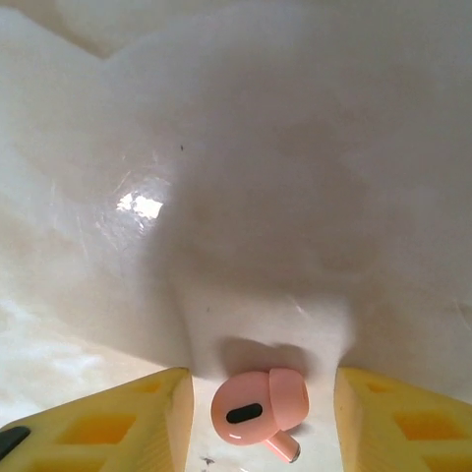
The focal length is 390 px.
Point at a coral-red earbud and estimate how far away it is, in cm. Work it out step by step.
Pixel: (258, 409)
Opposite edges: (213, 400), (304, 418)
Apparent size = sqrt((304 - 213)^2 + (418 - 400)^2) = 93 px
Physical size ≈ 2.1 cm
Depth = focal length * physical size / apparent size = 390 * 2.1 / 93 = 8.8 cm
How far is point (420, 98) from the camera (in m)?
0.060
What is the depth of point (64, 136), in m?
0.071
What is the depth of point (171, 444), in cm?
7.5
